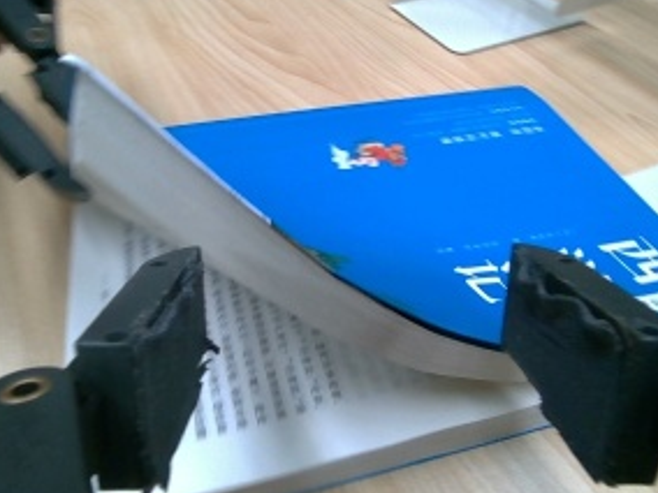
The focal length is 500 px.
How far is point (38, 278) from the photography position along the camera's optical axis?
0.697ft

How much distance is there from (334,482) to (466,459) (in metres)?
0.047

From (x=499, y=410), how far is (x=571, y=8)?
0.316 meters

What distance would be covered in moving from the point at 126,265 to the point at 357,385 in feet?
0.350

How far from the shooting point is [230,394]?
17.3 centimetres

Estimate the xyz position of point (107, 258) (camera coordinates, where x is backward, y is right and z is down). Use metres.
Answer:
(-0.209, -0.093, 0.005)

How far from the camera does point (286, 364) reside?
182mm

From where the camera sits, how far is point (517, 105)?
264mm

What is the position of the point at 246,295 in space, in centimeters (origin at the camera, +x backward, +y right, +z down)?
(-19.7, -3.2, 1.9)

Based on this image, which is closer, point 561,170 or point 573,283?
point 573,283

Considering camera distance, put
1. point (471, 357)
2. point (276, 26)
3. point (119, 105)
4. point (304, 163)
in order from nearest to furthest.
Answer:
point (119, 105), point (471, 357), point (304, 163), point (276, 26)

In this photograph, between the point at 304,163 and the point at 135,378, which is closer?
the point at 135,378

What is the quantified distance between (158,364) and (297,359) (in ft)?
0.378

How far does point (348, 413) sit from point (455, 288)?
5.7cm

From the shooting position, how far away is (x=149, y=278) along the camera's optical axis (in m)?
0.082

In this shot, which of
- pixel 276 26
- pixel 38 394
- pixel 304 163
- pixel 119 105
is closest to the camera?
pixel 38 394

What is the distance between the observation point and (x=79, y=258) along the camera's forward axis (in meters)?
0.209

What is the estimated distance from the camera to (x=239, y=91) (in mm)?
314

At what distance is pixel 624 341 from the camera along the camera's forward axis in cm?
6.9

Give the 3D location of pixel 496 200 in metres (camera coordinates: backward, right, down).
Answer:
(-0.212, 0.070, -0.019)

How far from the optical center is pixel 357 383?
0.589ft

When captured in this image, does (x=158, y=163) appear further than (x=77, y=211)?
No

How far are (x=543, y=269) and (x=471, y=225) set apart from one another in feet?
0.376
